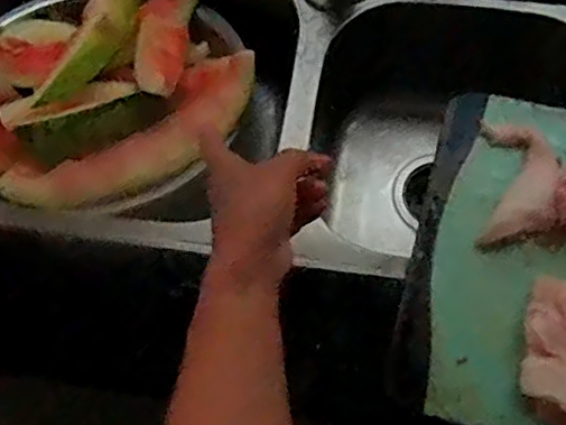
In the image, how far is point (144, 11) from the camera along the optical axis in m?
0.799

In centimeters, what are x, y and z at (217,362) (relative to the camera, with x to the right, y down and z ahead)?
(-3.4, 8.0, 35.7)

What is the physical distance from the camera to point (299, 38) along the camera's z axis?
0.729 meters

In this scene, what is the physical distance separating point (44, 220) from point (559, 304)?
1.558 ft

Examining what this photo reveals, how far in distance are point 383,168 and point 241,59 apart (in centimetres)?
23.3

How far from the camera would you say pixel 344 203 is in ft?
2.673

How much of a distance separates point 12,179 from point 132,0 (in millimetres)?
274

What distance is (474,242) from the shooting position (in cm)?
56.2

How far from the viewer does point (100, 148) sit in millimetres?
722

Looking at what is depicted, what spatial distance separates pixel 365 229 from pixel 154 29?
0.346 meters

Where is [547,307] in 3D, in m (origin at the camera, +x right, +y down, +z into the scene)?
(0.220, 0.079, 0.552)

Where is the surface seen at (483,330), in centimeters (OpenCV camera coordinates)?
(16.2, 9.5, 53.8)

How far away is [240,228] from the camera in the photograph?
16.59 inches

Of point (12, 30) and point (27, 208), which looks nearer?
point (27, 208)

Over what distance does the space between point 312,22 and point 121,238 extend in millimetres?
319

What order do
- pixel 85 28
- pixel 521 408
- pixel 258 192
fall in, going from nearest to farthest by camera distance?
pixel 258 192 < pixel 521 408 < pixel 85 28

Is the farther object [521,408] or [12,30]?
[12,30]

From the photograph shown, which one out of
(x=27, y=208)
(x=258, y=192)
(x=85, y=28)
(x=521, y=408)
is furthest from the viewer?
(x=85, y=28)

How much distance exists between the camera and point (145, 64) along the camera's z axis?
746 millimetres

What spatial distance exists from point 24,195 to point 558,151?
1.718 feet

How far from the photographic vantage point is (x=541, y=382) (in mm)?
527

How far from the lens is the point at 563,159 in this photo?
0.583 meters
